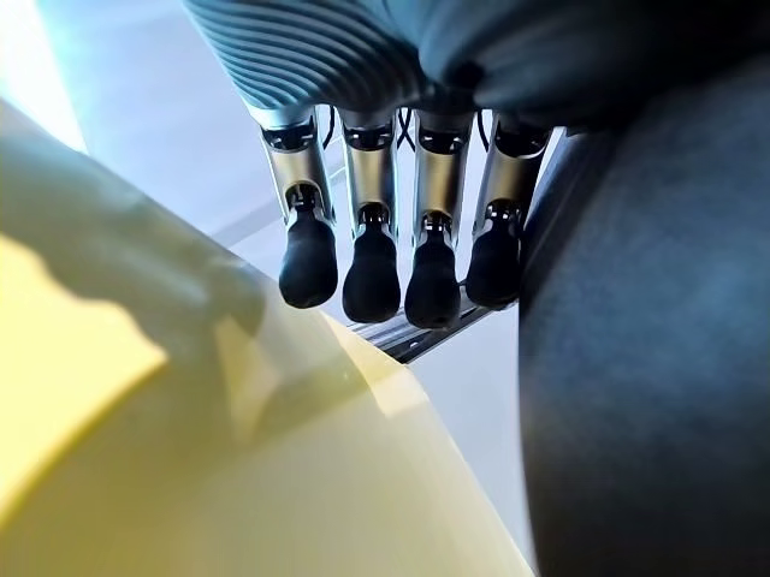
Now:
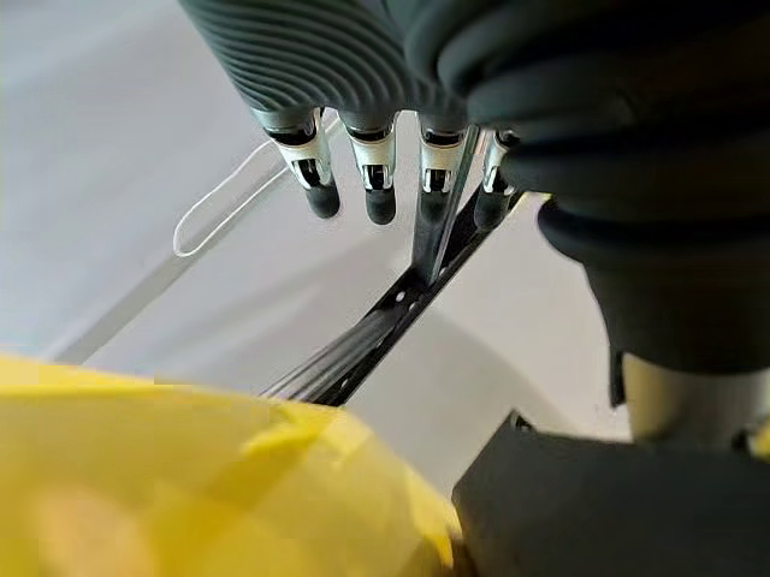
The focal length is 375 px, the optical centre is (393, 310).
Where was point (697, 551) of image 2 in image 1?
on the gripper
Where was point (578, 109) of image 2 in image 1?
on the gripper
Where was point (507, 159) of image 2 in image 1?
on the gripper
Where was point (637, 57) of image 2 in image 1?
on the gripper
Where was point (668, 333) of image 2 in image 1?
on the gripper
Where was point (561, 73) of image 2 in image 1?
on the gripper
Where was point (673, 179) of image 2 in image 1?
on the gripper
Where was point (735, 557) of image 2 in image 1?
on the gripper
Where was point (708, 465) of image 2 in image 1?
on the gripper
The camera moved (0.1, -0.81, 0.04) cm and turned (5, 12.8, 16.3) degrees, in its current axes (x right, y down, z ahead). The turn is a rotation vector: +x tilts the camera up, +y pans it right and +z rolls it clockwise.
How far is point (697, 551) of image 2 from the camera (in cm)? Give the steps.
Same point in image 1: it moves with the camera, so can't triangulate
Estimated depth: about 4.0 cm
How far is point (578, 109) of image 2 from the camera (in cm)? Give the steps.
Same point in image 1: it moves with the camera, so can't triangulate
Estimated depth: about 5.6 cm
